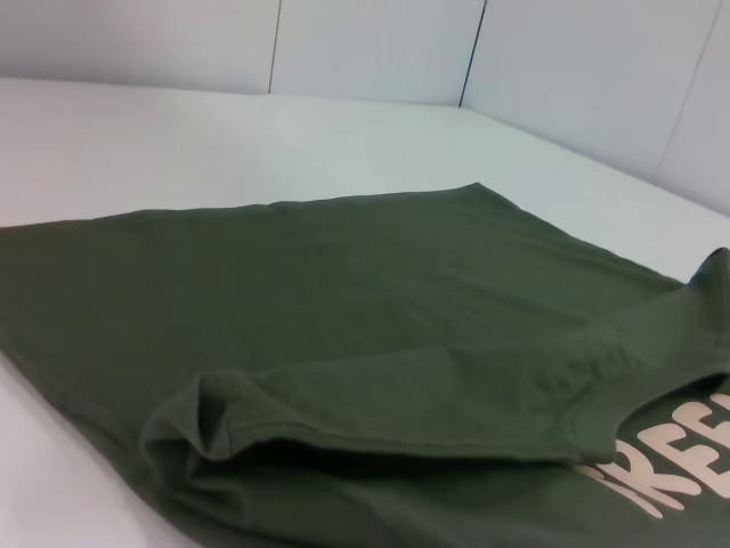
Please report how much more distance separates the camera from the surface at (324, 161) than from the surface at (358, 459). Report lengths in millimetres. 448 mm
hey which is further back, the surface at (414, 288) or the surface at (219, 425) the surface at (414, 288)
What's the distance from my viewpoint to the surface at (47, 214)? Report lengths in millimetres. 487 mm
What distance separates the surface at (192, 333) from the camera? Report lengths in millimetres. 379 mm
